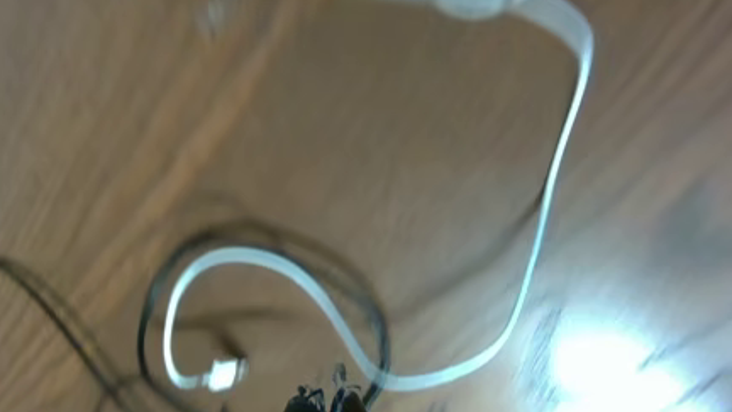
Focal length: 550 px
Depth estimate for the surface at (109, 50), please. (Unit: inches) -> approximately 11.8 in
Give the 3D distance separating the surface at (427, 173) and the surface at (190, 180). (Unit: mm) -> approximately 133 mm
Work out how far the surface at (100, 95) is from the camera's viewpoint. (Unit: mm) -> approximately 307 mm
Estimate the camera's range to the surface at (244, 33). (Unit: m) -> approximately 0.274 m
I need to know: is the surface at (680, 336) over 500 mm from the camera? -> no
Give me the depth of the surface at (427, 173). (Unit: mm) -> approximately 265 mm
